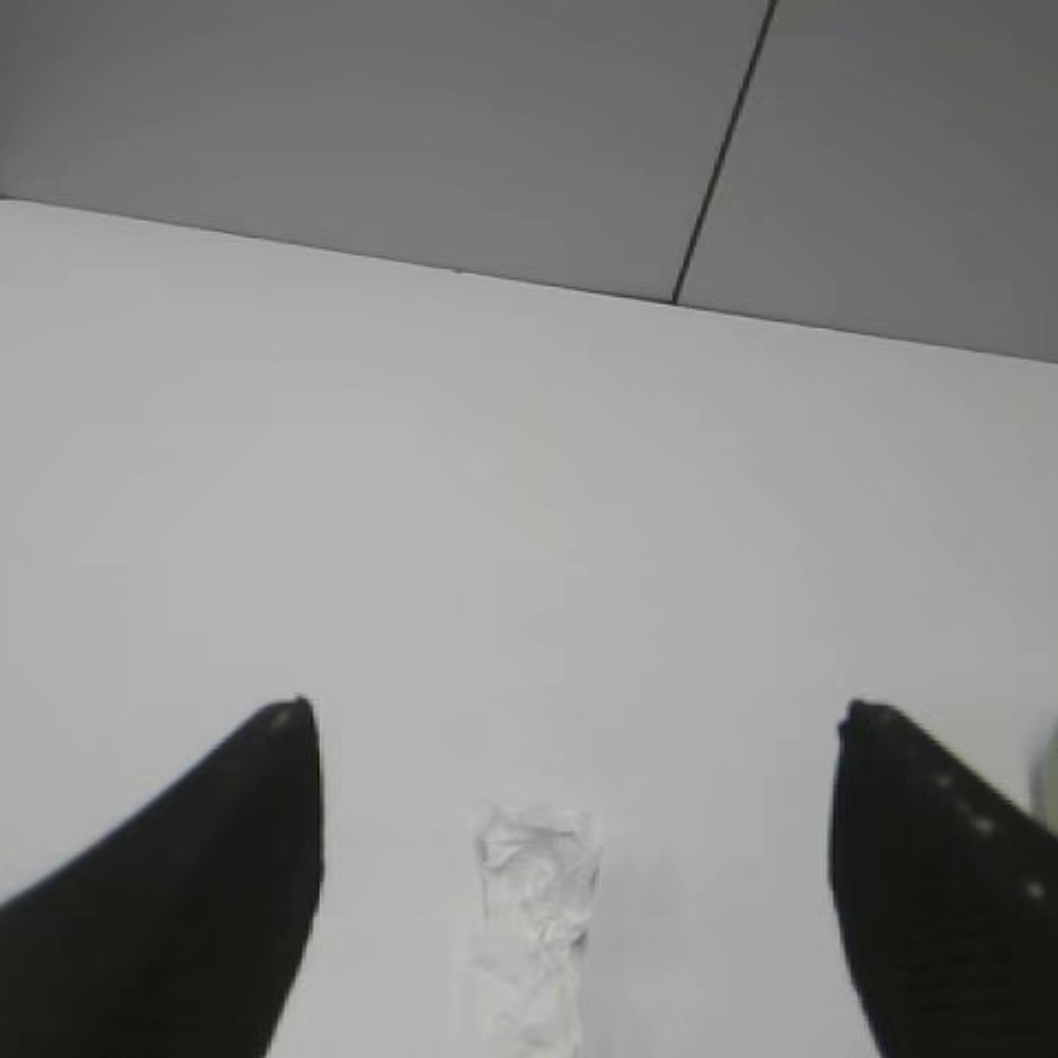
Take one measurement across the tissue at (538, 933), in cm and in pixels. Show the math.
Actual size ≈ 3.7 cm
Opposite edges: (475, 931), (587, 936)
Apparent size = √((587 - 475)² + (936 - 931)²) = 112 px
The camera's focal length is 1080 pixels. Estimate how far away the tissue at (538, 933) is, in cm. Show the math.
Distance = focal length · actual size / apparent size = 1080 · 3.7 / 112 = 35.7 cm
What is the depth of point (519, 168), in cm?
55.7
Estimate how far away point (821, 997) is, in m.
0.38
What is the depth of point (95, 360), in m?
0.51
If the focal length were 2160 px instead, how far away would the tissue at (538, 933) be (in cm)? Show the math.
Distance = focal length · actual size / apparent size = 2160 · 3.7 / 112 = 71.4 cm
